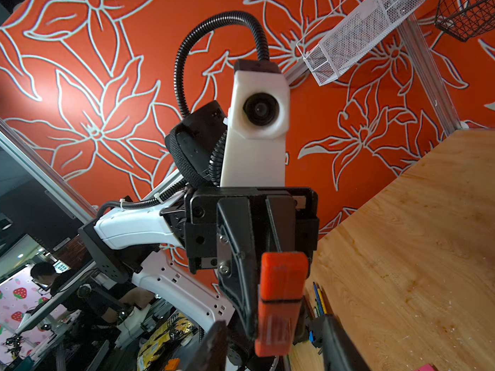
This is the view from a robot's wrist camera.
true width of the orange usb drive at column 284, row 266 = 2.2 cm.
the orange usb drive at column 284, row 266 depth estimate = 11.8 cm.
